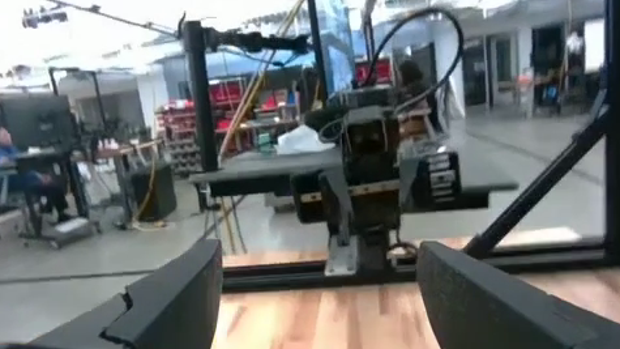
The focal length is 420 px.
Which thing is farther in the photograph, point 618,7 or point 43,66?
point 43,66

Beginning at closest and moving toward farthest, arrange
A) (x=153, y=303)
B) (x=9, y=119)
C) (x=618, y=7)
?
(x=153, y=303), (x=618, y=7), (x=9, y=119)

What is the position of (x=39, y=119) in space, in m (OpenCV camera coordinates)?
(-3.144, -0.639, 4.707)

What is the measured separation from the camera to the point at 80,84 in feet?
16.335

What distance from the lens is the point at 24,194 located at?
14.207ft

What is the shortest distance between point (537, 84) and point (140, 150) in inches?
180.84

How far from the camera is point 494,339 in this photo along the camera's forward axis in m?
0.076

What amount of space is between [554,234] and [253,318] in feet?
1.768

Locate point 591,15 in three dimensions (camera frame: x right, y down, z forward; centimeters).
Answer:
(309.0, -174.9, 485.5)

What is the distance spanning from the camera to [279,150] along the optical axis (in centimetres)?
123.6

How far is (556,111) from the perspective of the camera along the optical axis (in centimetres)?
504.0

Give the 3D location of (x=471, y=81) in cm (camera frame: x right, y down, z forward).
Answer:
(189.0, -108.5, 510.3)

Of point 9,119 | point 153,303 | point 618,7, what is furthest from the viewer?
point 9,119

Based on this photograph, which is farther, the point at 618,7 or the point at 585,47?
the point at 585,47

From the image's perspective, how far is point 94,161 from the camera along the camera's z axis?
15.143 feet

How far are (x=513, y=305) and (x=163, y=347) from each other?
0.058 m

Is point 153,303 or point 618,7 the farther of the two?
point 618,7

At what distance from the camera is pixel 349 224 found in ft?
1.545

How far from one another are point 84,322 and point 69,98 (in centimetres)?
575.4

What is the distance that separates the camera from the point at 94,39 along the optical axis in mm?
4901

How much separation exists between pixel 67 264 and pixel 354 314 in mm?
3910

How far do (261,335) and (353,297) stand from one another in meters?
0.159

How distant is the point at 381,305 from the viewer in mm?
629
